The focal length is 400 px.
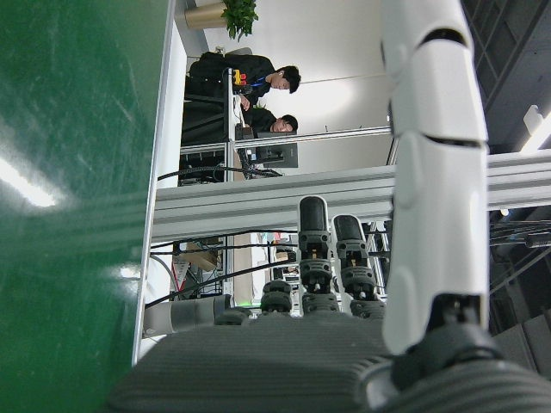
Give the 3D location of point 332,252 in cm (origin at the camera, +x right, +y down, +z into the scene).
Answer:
(3.6, 2.8, 25.7)

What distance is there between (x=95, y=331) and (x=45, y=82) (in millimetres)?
137

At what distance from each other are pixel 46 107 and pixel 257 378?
175mm

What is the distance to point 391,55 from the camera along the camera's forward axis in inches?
4.02

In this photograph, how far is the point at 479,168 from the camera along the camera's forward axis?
87 mm

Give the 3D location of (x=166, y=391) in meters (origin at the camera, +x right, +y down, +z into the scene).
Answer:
(-0.027, 0.045, 0.097)

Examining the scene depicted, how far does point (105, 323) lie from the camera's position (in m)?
0.238

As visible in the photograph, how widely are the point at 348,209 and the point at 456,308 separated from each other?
374 mm

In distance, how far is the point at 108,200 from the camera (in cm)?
25.8

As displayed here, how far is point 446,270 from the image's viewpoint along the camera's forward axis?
0.084 metres

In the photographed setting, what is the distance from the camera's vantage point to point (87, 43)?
24.8cm

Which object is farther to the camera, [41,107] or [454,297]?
[41,107]

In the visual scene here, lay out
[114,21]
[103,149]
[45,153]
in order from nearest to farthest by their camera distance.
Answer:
[45,153] < [103,149] < [114,21]

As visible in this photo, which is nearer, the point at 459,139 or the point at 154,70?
the point at 459,139

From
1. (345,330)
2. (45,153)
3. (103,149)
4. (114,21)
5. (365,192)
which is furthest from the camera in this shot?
(365,192)

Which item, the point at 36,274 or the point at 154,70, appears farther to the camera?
the point at 154,70

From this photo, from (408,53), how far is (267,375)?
87 millimetres

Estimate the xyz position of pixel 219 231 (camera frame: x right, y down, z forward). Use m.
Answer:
(-0.067, 0.026, 0.466)

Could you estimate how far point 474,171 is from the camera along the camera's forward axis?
0.087m

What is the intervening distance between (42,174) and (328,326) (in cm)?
15.3

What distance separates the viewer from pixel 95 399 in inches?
8.66

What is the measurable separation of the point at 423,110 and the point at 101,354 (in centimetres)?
22.1

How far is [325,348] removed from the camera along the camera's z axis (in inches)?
4.43
